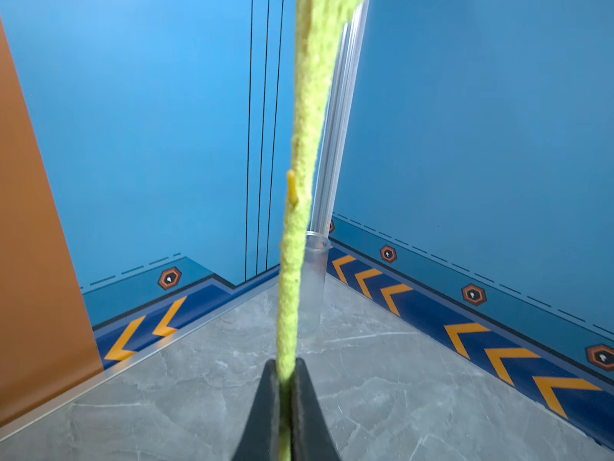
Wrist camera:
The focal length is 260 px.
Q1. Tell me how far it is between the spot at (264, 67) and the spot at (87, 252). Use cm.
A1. 43.1 centimeters.

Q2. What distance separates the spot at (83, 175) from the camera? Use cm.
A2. 32.7 centimeters.

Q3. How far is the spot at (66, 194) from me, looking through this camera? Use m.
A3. 0.320 meters.

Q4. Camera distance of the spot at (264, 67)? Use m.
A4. 0.490 meters.

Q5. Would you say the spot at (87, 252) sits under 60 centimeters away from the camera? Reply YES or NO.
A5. YES.

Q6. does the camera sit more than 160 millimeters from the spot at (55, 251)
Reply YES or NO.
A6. YES.

